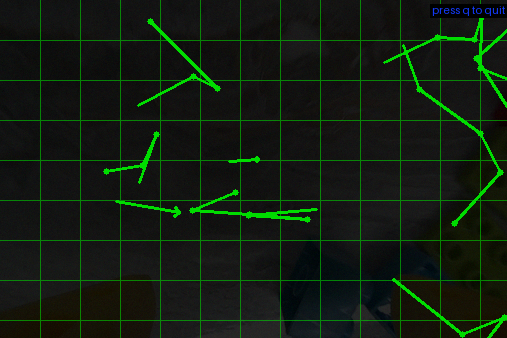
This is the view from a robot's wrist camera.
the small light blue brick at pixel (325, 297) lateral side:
Right
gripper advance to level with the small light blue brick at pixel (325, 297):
22 millimetres
